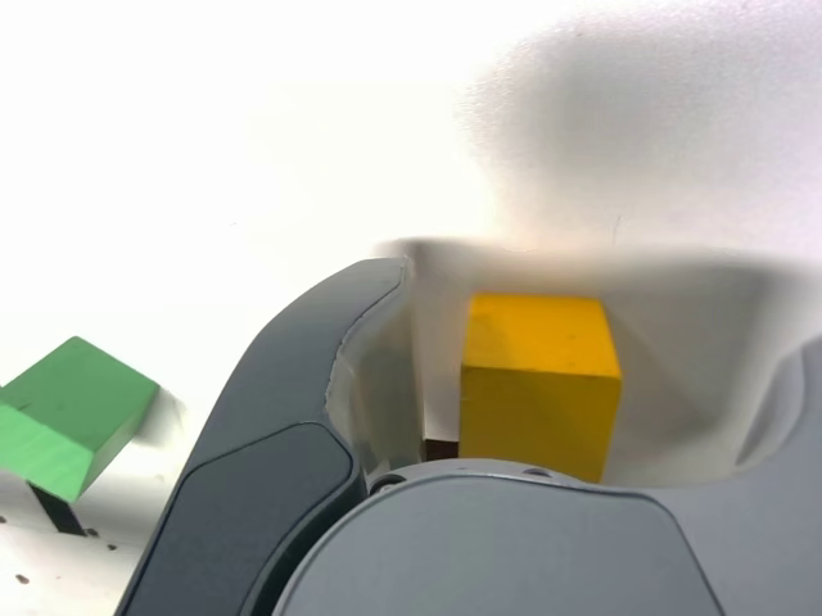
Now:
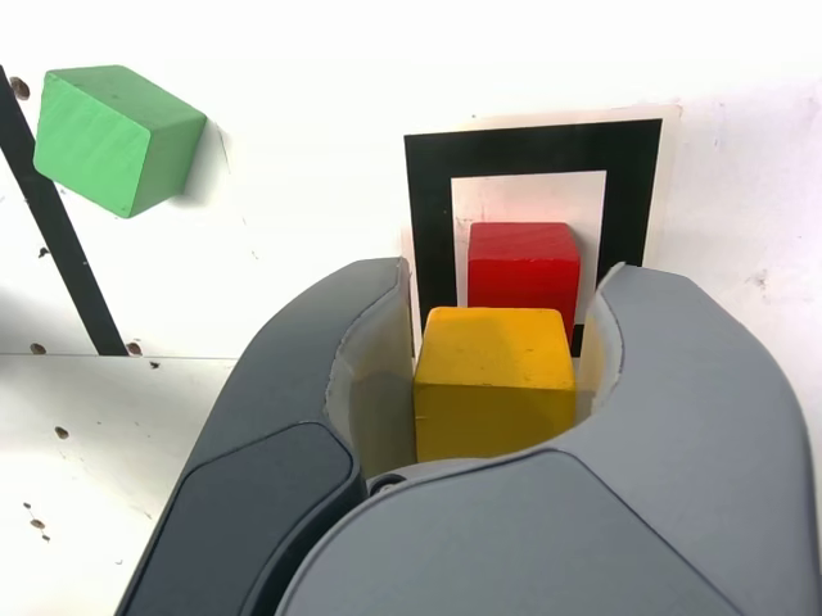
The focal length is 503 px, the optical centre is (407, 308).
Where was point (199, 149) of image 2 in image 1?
[153, 408]
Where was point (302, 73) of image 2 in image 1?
hidden
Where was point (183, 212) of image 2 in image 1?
[140, 448]
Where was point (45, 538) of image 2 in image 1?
out of view
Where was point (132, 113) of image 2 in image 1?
[77, 428]
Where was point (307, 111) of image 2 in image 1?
hidden
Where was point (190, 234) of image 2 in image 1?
[146, 465]
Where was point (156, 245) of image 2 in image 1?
[113, 467]
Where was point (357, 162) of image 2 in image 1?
hidden
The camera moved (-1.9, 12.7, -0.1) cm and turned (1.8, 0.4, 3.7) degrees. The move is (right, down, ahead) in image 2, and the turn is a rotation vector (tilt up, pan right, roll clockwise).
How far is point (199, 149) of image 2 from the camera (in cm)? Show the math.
Match in image 1: (153, 408)
Lens distortion: small
Corrected for the turn = (153, 408) rotated by (-1.8, -0.4, -3.7) degrees = (154, 441)
Disparity in y = 441 - 149 = 292 px
Pixels from centre = 441 - 308 = 133 px
Depth = (focal length · move down - pixels from centre · move ahead) / disparity = (503 · 12.7 - 133 · (-0.1)) / 292 = (6388.1 - (-13.3)) / 292 = 6401.4 / 292 = 21.9 cm
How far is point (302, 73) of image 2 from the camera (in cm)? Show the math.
Match in image 1: hidden, so can't triangulate
Depth by eye ≈ 19.6 cm
